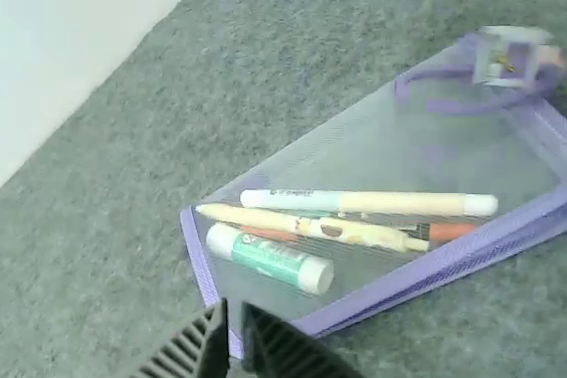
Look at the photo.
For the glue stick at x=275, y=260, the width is 2 cm.
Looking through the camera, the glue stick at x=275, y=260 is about 26 cm away.
